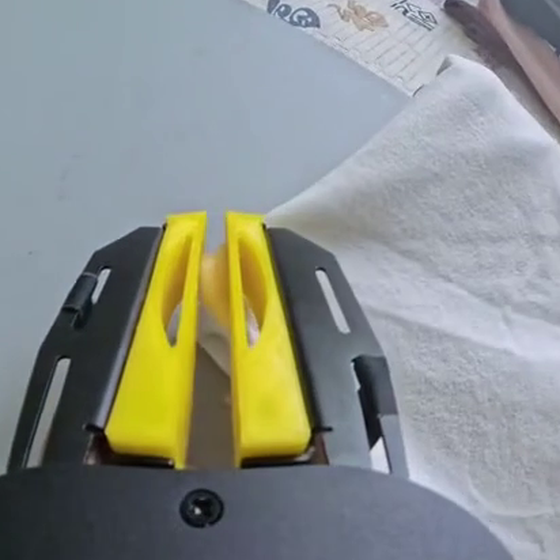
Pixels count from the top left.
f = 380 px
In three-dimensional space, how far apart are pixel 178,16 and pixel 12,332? About 508 millimeters apart.
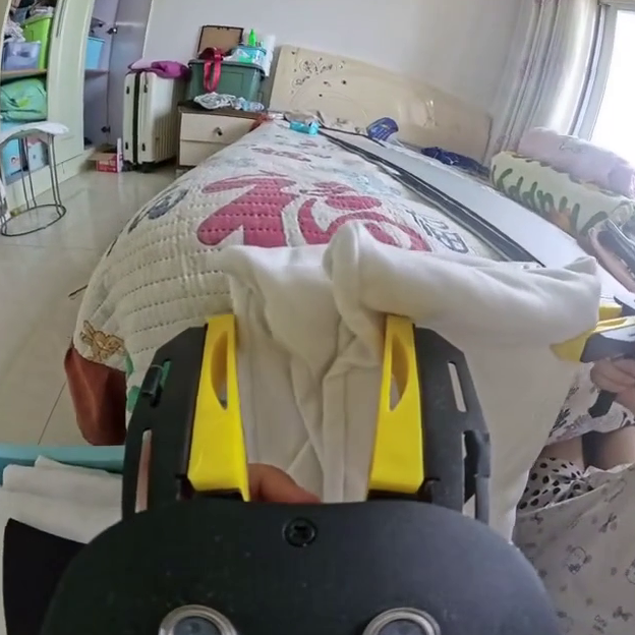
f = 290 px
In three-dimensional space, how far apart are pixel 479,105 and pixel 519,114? About 764 millimeters apart.
